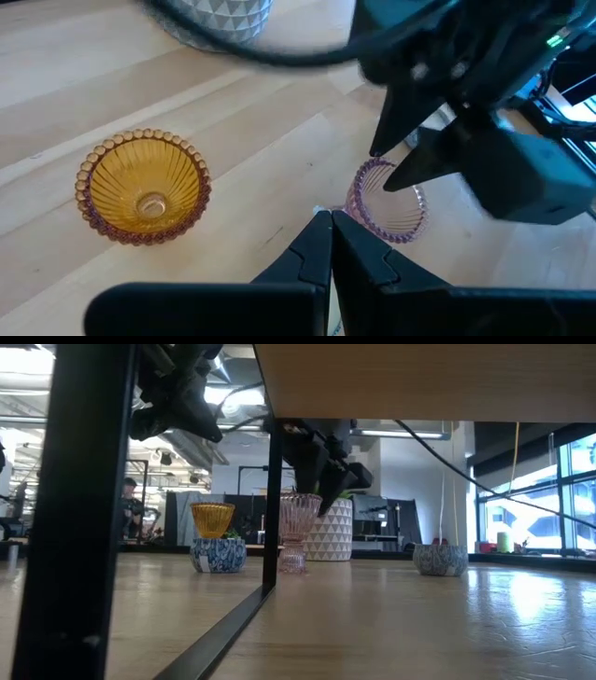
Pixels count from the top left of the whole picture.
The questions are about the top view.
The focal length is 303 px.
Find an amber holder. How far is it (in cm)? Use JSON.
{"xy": [142, 184], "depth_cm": 20.7}
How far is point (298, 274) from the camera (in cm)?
6.1
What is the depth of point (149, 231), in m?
0.168
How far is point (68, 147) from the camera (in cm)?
24.4
